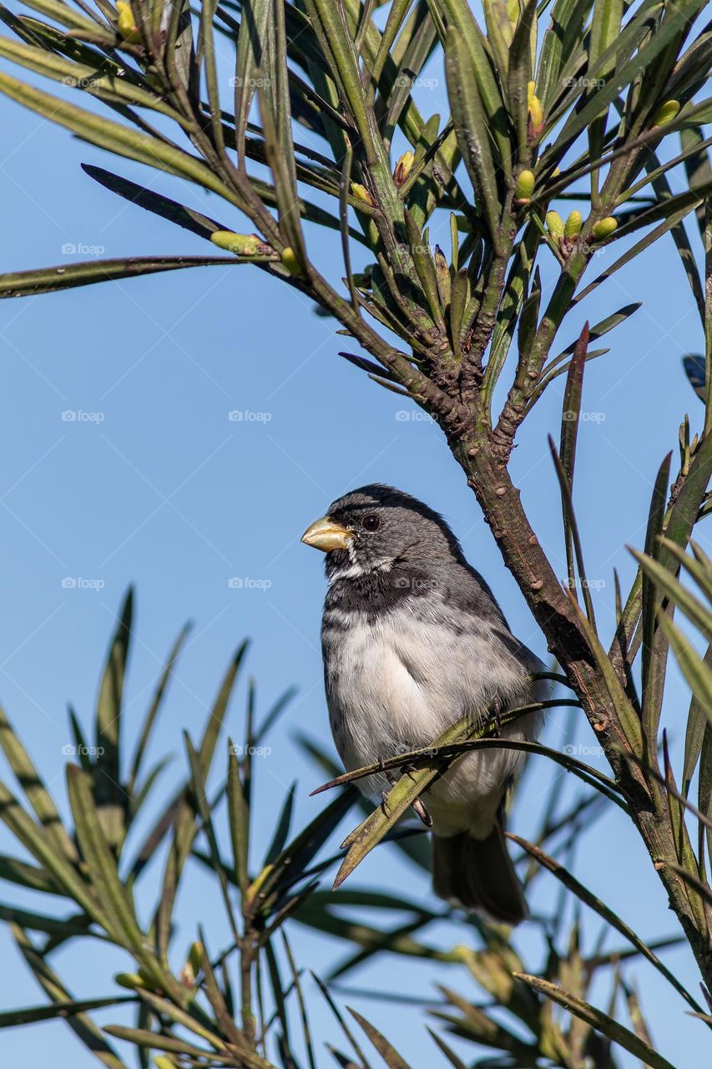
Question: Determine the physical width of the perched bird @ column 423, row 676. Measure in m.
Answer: About 0.044 m, judging by the image.

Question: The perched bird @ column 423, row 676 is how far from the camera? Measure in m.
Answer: Somewhere near 0.301 m.

